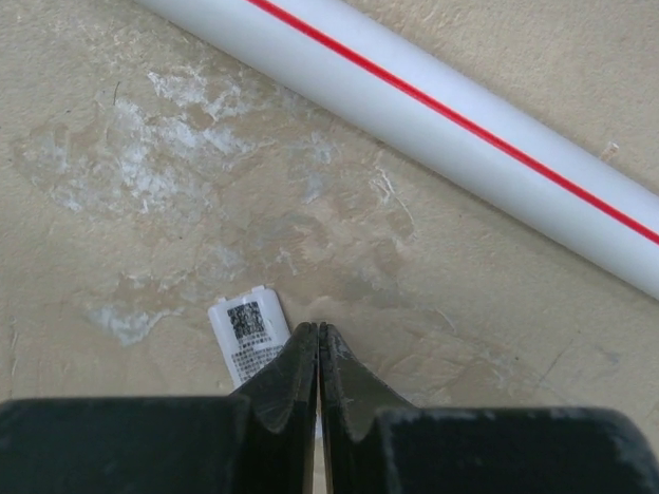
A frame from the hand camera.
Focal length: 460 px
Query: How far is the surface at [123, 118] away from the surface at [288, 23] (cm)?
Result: I'd say 6.2 cm.
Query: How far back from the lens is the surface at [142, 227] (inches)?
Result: The depth is 5.7 in.
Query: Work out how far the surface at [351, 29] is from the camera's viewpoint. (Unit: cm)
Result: I'd estimate 11.0 cm.
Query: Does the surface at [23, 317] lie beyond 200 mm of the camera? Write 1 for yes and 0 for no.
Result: 0
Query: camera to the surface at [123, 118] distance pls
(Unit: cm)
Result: Roughly 13.7 cm from the viewpoint.
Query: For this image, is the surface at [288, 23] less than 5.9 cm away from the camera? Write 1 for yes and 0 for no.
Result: 0
